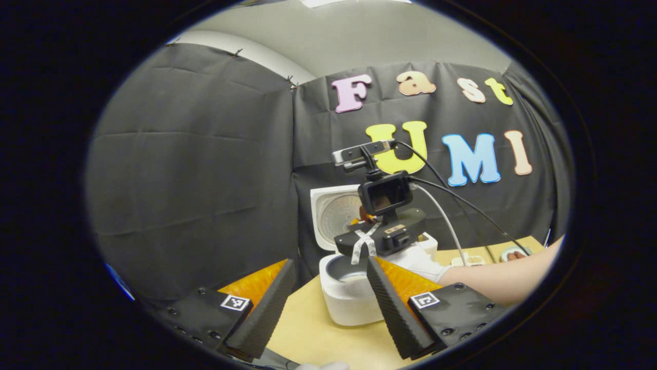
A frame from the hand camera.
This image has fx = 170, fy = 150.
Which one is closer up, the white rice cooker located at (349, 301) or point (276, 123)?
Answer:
The white rice cooker located at (349, 301).
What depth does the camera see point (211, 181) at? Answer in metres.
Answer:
~0.624 m.
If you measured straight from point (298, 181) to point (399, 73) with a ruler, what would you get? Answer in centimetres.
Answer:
~114.1 cm.
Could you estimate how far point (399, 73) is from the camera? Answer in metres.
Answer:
~0.794 m.
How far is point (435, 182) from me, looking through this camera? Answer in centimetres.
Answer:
~75.9 cm.
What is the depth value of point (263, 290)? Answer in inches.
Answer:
~3.4 in.
